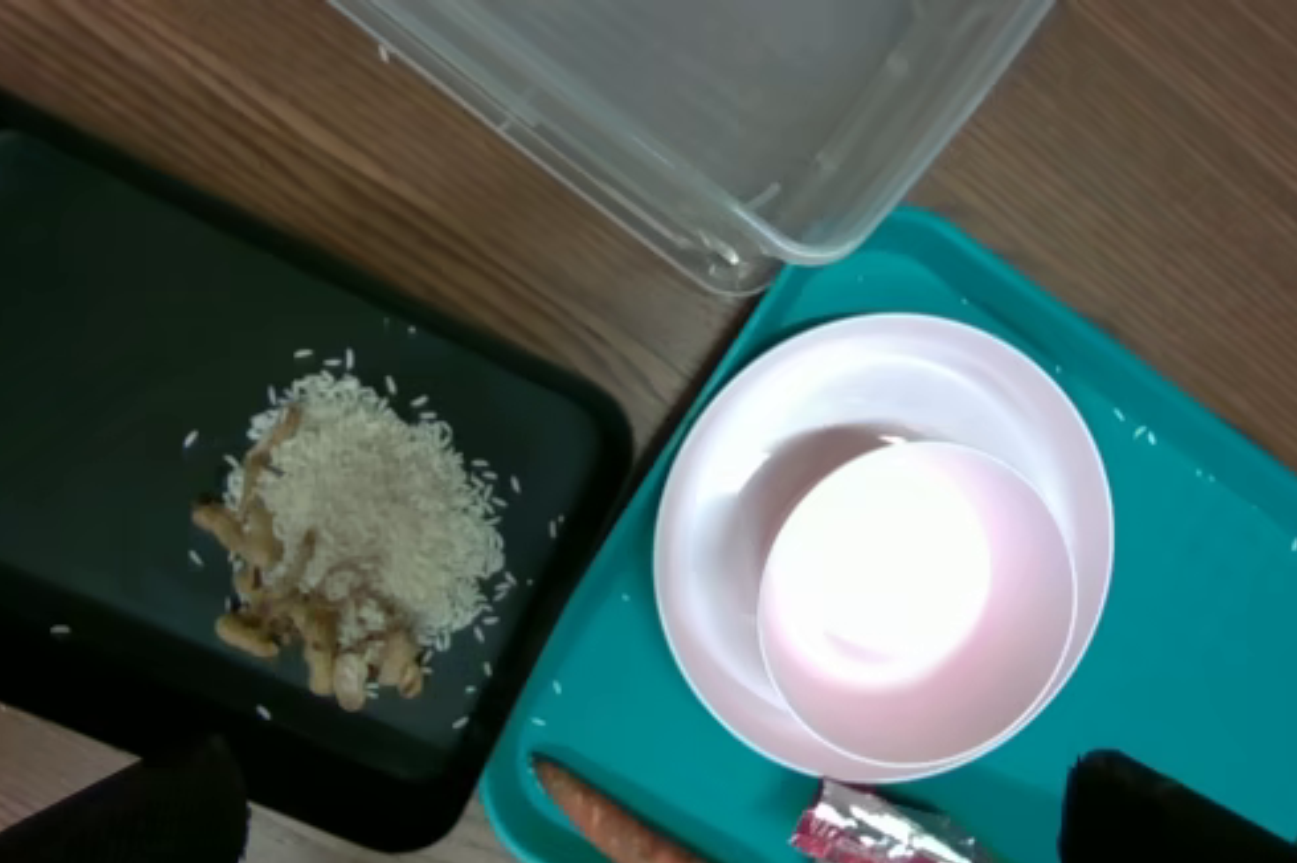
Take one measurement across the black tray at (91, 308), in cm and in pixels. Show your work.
True span ≈ 18.9 cm
Edge pixels: (33, 711), (272, 230)
Apparent span = √((272 - 33)² + (711 - 230)²) = 537 px
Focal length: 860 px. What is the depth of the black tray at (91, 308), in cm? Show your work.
Distance from the camera = focal length · true span / apparent span = 860 · 18.9 / 537 = 30.3 cm
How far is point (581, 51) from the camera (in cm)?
32.2
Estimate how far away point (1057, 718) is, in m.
0.377
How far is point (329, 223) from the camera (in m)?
0.323
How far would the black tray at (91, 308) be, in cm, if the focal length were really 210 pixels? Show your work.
Distance from the camera = focal length · true span / apparent span = 210 · 18.9 / 537 = 7.4 cm
